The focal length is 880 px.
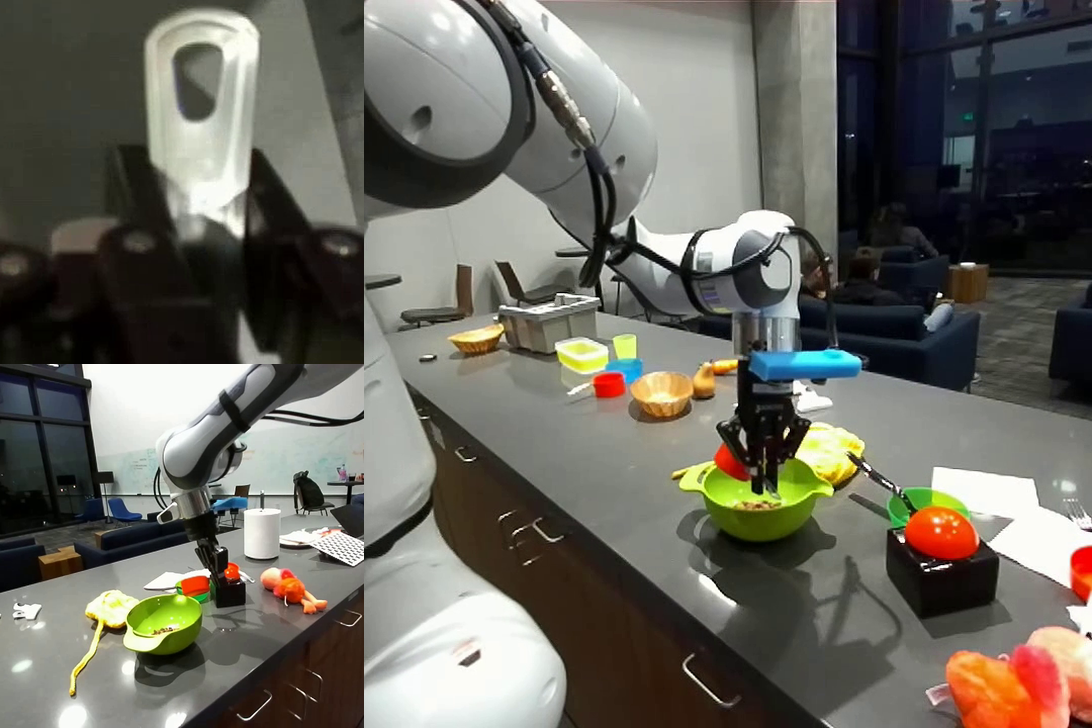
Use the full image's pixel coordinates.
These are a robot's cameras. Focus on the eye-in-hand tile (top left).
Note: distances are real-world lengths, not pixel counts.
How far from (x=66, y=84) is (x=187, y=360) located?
0.756 feet

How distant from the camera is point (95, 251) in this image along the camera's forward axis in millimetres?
130

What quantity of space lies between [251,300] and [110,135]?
18.4 centimetres

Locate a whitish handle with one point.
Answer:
(200, 121)

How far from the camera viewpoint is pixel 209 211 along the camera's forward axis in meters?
0.15

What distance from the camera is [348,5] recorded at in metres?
1.37

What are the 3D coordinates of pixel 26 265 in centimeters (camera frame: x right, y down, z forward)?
(-2.1, 1.1, 11.8)

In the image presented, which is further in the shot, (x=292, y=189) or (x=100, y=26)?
(x=292, y=189)

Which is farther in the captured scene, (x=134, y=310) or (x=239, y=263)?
(x=239, y=263)

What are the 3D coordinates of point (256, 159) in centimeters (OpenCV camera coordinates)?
(1.3, -0.4, 16.6)

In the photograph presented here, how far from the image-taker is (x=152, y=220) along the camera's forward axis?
13.9cm

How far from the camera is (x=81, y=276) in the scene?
12.8cm

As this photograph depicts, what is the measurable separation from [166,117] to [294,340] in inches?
1.83

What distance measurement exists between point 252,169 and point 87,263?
0.04 metres

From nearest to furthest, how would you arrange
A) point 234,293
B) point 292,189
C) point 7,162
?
point 234,293 < point 7,162 < point 292,189

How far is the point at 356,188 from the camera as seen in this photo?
1.45m

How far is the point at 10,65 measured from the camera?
1.013 feet

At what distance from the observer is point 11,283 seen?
0.11 meters
